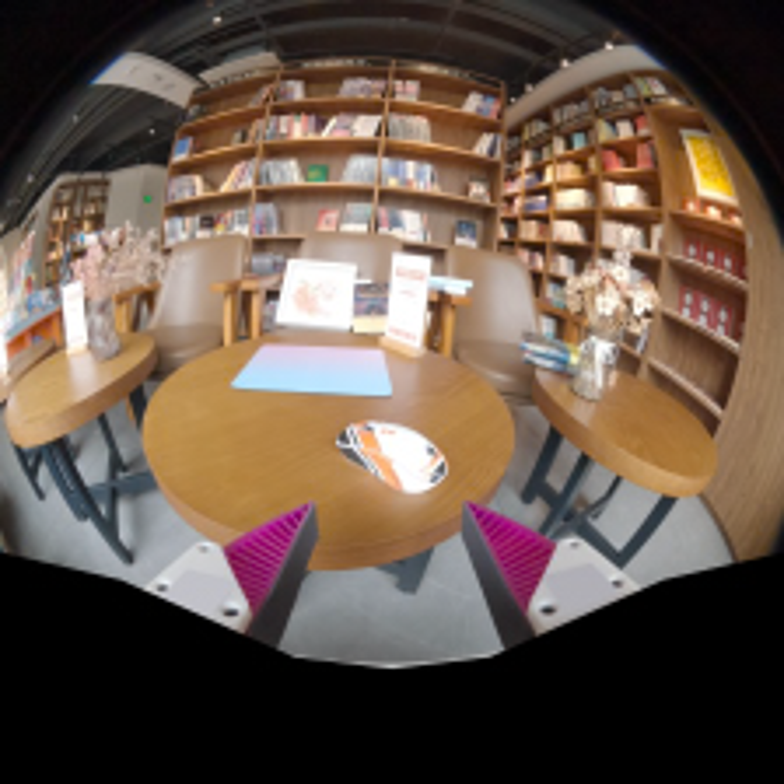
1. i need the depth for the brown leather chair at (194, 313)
It's about 110.4 cm away.
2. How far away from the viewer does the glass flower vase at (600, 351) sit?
50.5 cm from the camera.
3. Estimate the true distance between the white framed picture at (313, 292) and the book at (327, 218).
Around 126.3 cm, point to point.
